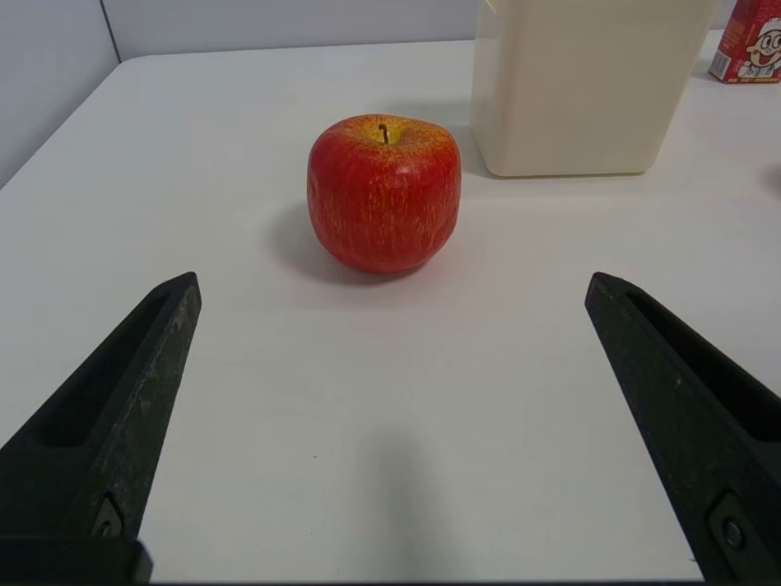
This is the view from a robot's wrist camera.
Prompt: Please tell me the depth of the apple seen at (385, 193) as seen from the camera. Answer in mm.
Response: 226 mm

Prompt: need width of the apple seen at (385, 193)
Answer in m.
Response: 0.071 m

